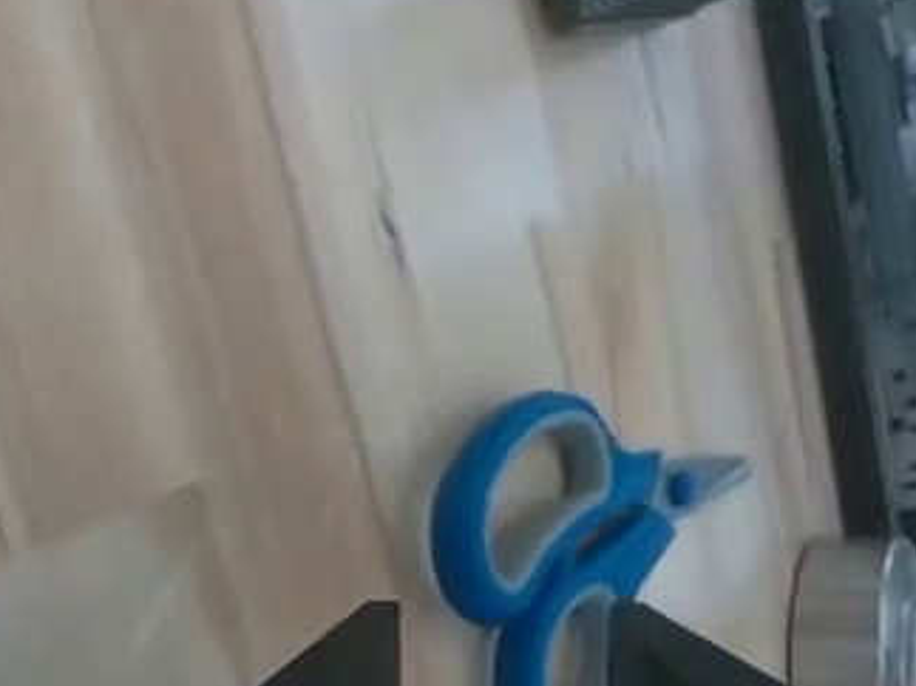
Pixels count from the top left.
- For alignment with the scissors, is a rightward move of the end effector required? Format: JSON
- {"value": true}
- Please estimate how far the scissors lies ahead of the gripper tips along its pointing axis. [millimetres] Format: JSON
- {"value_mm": 56}
